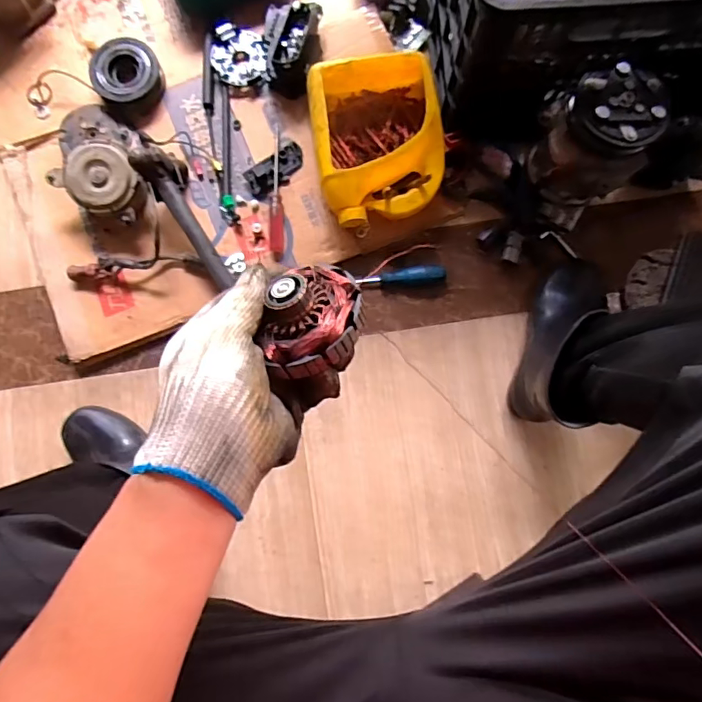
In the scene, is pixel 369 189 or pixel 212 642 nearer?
pixel 212 642

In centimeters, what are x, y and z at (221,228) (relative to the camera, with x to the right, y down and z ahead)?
(-20.1, -18.9, 78.7)

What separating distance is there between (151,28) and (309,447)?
0.735 meters

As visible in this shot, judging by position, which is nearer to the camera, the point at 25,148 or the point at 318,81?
the point at 318,81

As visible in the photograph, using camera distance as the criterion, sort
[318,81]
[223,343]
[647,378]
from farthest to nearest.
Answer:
[318,81], [647,378], [223,343]

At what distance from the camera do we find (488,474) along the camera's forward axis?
747mm

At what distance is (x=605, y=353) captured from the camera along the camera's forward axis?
52.4 centimetres

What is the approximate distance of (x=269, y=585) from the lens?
2.383 feet

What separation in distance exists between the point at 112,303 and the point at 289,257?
0.902 feet

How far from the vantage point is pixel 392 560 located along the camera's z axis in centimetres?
73.1

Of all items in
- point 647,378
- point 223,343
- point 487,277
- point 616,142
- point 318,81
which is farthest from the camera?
point 487,277

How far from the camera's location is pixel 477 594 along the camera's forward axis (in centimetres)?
38.9

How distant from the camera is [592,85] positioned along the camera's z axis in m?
0.601

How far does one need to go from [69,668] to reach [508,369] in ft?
2.155

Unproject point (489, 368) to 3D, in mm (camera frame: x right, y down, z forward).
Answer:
(207, 26, 763)

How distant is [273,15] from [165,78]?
0.653 ft

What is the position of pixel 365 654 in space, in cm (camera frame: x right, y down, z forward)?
(1.0, 22.2, 37.2)

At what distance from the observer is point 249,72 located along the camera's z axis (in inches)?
31.83

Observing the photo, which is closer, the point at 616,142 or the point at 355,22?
the point at 616,142

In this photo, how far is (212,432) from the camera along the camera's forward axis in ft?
0.820

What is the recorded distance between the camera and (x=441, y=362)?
76.5cm

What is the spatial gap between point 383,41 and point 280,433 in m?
0.761

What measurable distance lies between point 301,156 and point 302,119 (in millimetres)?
61
